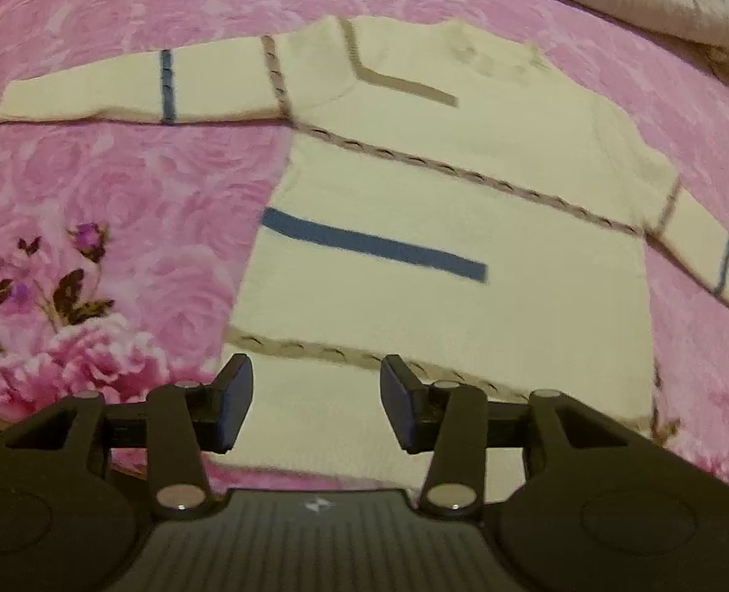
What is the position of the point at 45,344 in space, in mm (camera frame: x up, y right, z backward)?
(-50, -289, -350)

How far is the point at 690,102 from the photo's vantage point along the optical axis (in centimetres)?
63.9

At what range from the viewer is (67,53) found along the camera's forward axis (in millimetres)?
460

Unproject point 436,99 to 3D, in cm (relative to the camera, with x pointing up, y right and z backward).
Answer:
(23.4, 9.0, -51.8)

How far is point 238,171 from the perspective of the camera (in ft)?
1.479

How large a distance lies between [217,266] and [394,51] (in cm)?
35.7

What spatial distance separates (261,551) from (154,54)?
59.3 centimetres

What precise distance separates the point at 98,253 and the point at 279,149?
21.8cm

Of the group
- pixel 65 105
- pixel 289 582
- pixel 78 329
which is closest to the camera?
pixel 289 582

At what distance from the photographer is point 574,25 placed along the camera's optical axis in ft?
2.087

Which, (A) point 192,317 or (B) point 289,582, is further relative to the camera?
(A) point 192,317

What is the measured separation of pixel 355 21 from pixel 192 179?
31.4cm

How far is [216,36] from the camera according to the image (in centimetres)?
50.9

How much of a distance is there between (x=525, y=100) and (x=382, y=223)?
0.290 metres

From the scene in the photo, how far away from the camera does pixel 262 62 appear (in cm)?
49.8

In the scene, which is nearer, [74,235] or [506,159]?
[74,235]

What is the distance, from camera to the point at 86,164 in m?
0.419

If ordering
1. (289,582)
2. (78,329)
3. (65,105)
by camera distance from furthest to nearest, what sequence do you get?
(65,105)
(78,329)
(289,582)

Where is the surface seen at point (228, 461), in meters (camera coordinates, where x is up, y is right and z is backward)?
(-0.138, -0.109, -0.353)

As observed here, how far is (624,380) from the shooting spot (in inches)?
16.86

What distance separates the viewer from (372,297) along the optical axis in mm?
415

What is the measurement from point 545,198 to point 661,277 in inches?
7.57

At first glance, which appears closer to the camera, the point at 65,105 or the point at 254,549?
the point at 254,549
